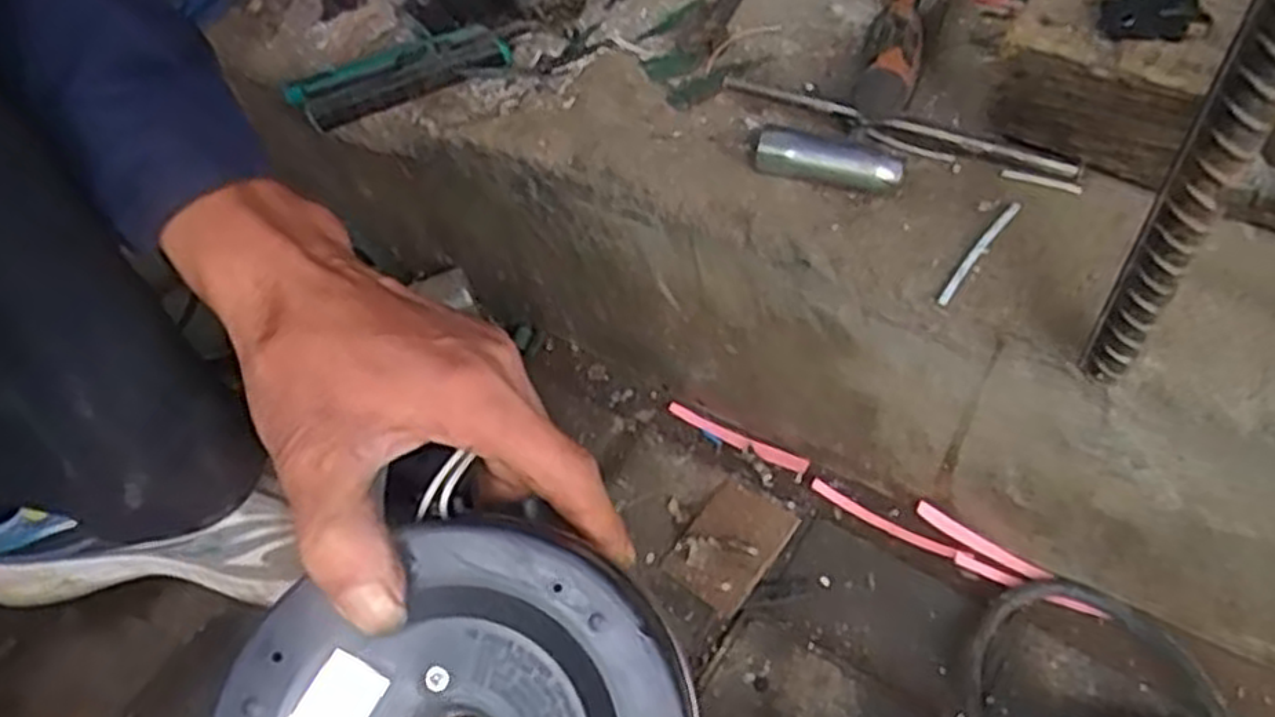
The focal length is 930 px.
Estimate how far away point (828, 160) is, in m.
0.434
